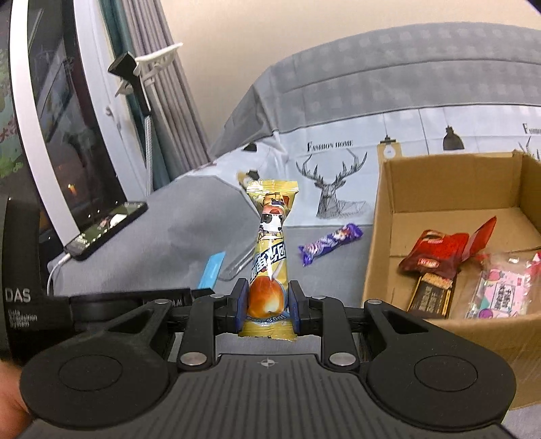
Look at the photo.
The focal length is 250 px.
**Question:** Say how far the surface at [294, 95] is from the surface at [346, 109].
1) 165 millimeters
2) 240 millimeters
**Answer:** 1

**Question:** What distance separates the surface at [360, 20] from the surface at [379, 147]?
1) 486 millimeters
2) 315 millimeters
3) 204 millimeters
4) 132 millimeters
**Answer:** 1

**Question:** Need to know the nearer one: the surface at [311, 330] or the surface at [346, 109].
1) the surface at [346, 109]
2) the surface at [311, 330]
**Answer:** 2

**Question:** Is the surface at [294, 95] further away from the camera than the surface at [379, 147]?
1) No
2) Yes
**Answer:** 2

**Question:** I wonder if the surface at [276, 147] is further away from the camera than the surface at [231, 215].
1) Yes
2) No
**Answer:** 1

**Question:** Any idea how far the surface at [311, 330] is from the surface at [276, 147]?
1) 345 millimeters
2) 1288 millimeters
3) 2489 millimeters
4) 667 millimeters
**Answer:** 4

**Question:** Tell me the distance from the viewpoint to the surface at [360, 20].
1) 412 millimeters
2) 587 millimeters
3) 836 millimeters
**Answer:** 2

